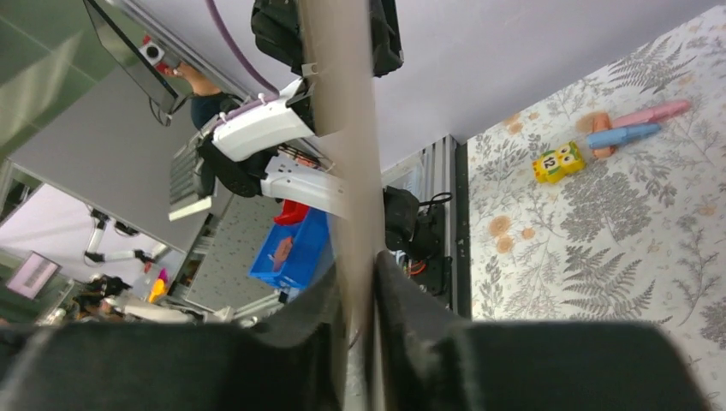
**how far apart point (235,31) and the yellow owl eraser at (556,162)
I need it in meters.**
0.640 meters

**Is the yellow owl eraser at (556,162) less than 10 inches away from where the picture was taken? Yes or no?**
No

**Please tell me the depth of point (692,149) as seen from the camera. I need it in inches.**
17.9 inches

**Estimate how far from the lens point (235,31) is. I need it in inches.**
28.6 inches

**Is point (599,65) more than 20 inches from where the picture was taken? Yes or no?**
Yes

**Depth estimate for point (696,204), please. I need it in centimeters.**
41.8 centimeters

